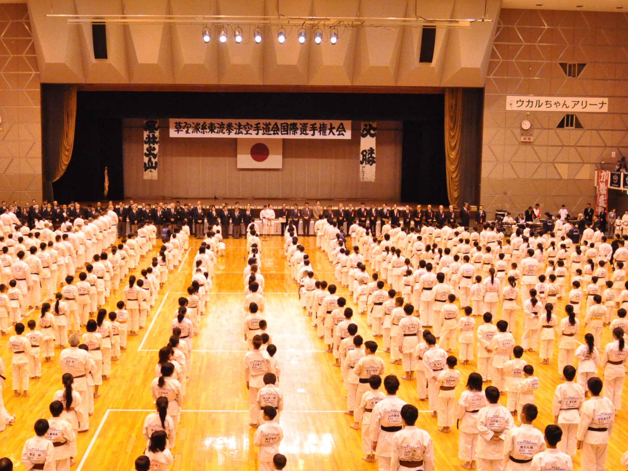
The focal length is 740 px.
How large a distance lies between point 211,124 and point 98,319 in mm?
25820

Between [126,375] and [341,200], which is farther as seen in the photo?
[341,200]

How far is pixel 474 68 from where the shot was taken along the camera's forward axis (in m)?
32.2

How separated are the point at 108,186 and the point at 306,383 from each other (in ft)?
89.1

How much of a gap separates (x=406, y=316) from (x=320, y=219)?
16299 mm

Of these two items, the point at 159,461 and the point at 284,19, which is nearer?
the point at 159,461

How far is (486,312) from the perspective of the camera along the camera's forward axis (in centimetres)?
1501

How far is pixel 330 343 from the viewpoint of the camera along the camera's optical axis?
1534 centimetres

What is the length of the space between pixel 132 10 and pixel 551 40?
18.3m

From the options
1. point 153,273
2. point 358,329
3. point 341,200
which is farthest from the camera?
point 341,200

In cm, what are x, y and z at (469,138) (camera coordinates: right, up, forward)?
(710, 445, 3486)

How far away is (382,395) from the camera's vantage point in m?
9.84

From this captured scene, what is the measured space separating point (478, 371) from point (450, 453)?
364 centimetres

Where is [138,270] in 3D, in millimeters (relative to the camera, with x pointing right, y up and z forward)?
(-5614, -1131, 23190)

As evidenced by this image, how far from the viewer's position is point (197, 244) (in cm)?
2937

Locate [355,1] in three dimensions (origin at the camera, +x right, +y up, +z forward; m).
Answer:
(1.69, 9.68, 30.98)

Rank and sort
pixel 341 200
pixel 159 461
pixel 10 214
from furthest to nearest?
pixel 341 200
pixel 10 214
pixel 159 461

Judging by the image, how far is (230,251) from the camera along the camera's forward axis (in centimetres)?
2771

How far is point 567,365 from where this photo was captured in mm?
11749

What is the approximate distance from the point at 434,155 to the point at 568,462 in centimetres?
3136

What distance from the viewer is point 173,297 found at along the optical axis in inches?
782

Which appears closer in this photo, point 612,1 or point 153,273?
point 153,273

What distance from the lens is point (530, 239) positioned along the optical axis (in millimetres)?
23576
